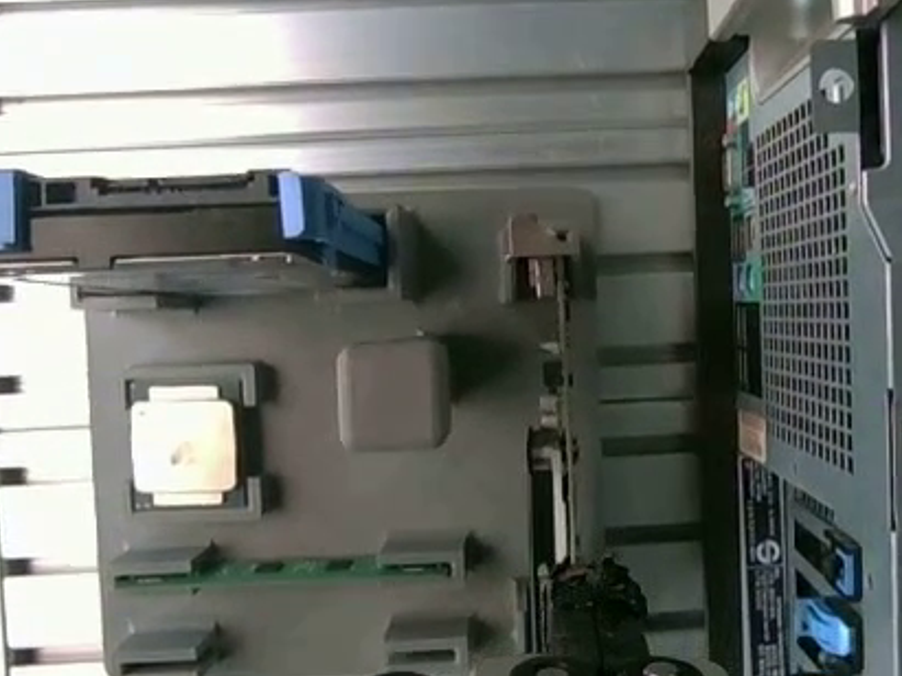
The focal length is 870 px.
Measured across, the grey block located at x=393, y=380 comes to 3 centimeters.
